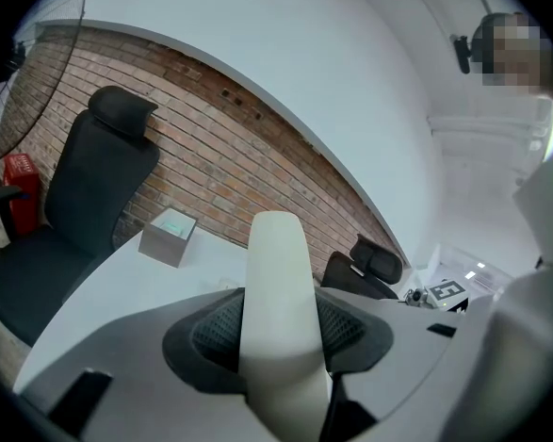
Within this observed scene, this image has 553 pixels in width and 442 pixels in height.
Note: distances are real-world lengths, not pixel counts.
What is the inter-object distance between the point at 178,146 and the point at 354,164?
939 mm

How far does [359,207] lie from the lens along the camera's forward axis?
1041mm

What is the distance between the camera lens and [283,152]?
2.335 feet

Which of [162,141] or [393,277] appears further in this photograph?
[393,277]

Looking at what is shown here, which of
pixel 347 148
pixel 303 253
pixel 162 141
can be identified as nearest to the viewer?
pixel 303 253

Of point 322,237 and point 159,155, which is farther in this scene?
point 322,237

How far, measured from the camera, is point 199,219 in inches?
26.73

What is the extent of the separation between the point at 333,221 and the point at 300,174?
0.439 metres

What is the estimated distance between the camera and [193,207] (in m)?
0.652

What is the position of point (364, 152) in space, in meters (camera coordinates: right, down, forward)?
(0.538, -0.419, 0.737)

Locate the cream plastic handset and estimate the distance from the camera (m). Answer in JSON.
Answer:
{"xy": [277, 295], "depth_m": 0.096}

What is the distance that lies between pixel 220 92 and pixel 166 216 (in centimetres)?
61.6

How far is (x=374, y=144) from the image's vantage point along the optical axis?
749 mm

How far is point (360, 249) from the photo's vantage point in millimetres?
723

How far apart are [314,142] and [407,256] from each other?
204.8 centimetres

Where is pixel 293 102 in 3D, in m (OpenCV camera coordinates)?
(0.076, -0.530, 0.518)

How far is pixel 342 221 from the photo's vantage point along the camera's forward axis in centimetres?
102.2

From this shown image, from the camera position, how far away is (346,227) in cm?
105.8
